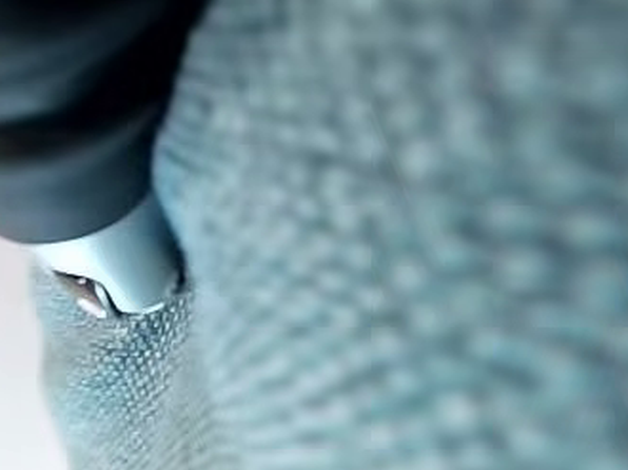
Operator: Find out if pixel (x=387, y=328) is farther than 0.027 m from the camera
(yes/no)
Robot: yes
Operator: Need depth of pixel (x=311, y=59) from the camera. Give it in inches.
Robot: 2.4
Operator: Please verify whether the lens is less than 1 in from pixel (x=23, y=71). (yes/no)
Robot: no
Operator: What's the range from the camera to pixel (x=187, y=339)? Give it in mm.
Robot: 96
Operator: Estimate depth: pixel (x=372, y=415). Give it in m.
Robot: 0.066
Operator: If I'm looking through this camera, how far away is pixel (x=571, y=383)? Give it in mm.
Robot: 54
